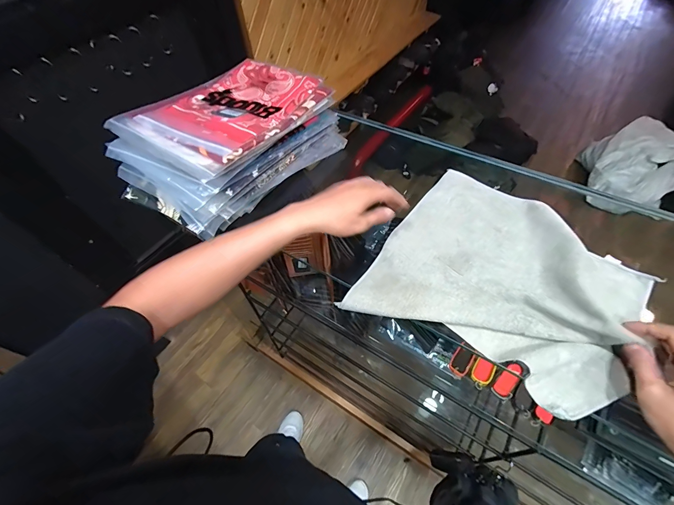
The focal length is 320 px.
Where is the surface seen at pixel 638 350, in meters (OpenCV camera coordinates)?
(0.341, 0.111, 0.360)

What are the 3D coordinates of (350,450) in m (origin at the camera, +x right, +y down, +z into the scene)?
(0.058, 0.846, 1.359)

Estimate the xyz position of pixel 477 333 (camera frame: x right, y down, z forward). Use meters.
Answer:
(0.188, 0.109, 0.426)

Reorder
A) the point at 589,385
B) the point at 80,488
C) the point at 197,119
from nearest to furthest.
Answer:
the point at 80,488, the point at 589,385, the point at 197,119

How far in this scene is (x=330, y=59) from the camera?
6.273 feet

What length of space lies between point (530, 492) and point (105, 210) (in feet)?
5.098

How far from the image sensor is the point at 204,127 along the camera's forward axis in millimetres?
528

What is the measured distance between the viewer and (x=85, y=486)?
0.651ft

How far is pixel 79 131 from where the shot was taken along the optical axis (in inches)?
42.99

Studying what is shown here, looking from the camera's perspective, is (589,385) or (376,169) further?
(376,169)

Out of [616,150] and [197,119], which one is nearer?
[197,119]

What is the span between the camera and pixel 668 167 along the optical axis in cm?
179.1

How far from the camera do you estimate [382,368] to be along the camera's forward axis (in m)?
1.391

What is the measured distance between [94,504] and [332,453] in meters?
1.376

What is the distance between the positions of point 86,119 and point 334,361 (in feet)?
4.292

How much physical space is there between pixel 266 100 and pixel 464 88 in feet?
7.080

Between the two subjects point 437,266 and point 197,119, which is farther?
point 197,119

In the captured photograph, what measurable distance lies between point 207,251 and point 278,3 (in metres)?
1.534

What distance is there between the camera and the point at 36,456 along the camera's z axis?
0.196 metres

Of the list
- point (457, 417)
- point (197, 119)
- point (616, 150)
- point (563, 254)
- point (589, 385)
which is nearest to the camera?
point (589, 385)

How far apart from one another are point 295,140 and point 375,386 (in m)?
1.146

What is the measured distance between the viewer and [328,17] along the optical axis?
174.6 cm

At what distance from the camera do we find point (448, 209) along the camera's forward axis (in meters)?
0.551
